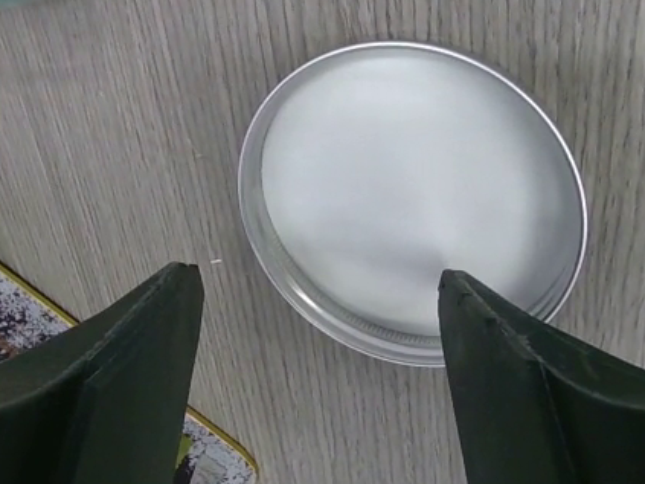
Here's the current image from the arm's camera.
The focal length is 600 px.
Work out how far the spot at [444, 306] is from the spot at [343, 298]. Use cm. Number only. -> 4.0
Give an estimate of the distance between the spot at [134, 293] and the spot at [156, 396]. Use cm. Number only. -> 2.2
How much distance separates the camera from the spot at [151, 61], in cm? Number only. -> 16.2
